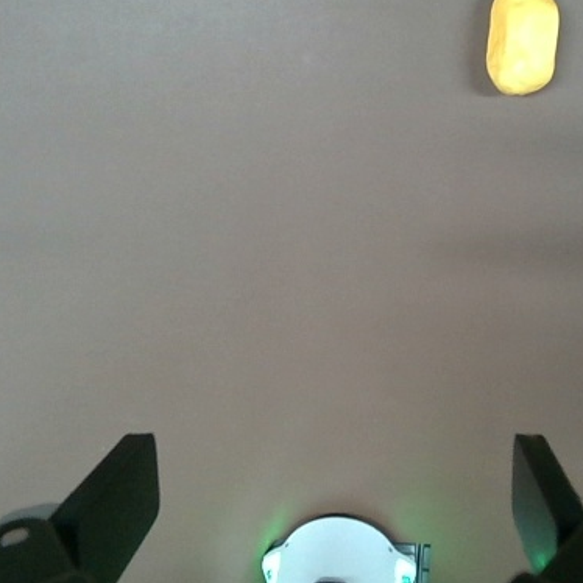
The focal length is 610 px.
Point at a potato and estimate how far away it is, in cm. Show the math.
Position in the image: (522, 10)
Edge pixels: (490, 35), (555, 42)
Size in the image = sqrt((555 - 490)^2 + (42 - 35)^2) = 65 px
True size ≈ 5.6 cm
Depth = focal length * true size / size in the image = 610 * 5.6 / 65 = 52.6 cm
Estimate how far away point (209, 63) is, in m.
0.579
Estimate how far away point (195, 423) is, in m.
0.704
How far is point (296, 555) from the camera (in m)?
0.714
